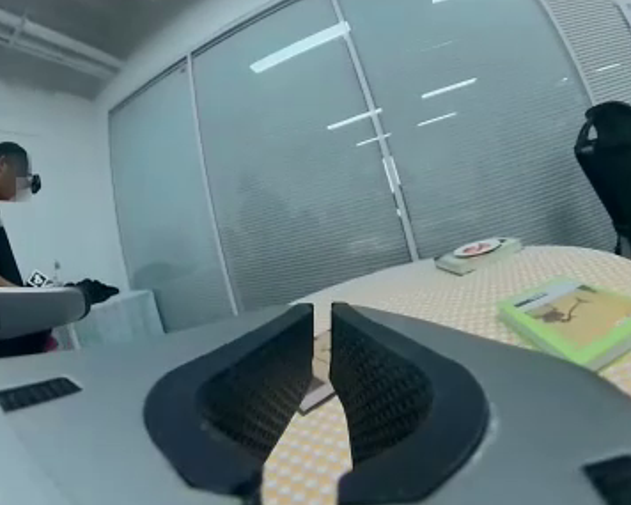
Question: Check whether the spot at <295, 147> lies at a greater depth than the spot at <465, 139>. Yes or no?
Answer: yes

Question: If you stretched a string from the spot at <133, 174> straight to the spot at <101, 163>, how long would it be?
Answer: about 0.46 m

Question: Which is nearer to us in this shot, the spot at <146, 286> or the spot at <532, 13>?
Answer: the spot at <532, 13>

Question: Depth estimate for the spot at <360, 149>, please.
Answer: about 1.23 m

